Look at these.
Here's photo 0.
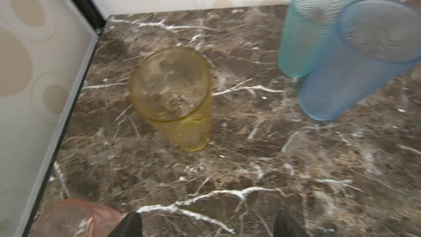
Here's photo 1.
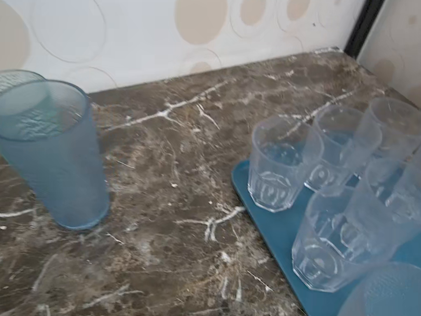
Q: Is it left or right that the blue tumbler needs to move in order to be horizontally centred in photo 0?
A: left
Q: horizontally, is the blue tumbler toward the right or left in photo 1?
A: left
